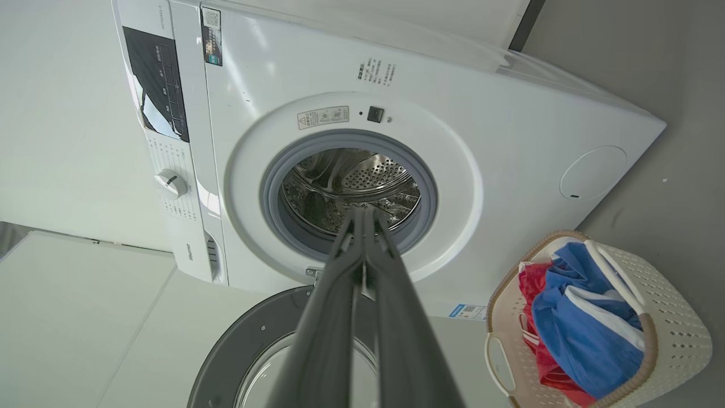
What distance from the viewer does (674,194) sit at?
0.423m

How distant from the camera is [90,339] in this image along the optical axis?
3.375ft

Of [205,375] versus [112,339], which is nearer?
[205,375]

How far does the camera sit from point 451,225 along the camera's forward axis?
574mm

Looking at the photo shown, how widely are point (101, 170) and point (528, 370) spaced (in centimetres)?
161.8

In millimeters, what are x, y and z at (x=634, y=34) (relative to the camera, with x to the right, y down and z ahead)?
(543, -328, 520)

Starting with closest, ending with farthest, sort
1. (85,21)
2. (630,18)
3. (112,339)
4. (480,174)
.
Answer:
(480,174)
(630,18)
(85,21)
(112,339)

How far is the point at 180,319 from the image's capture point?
3.797 ft

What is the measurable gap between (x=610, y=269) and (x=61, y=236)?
2078 millimetres

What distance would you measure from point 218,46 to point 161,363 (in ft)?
3.916

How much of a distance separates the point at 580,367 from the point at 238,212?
63.3 cm

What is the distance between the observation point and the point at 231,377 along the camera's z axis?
0.533 m

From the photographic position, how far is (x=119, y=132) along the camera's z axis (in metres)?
1.046

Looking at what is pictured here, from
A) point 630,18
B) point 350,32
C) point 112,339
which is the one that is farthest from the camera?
point 112,339

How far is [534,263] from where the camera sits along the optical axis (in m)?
0.511

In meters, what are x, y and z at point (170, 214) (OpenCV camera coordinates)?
(-0.383, 0.027, 0.562)

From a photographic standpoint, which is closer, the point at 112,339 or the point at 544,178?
the point at 544,178

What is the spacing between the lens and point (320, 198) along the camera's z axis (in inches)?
37.85

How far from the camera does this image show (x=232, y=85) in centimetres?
39.0

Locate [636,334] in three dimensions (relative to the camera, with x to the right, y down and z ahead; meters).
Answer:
(0.378, 0.182, 0.361)

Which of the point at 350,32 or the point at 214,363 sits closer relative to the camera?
the point at 350,32

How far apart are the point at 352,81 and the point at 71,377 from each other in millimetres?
1382

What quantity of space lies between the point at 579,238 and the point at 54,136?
1709 mm
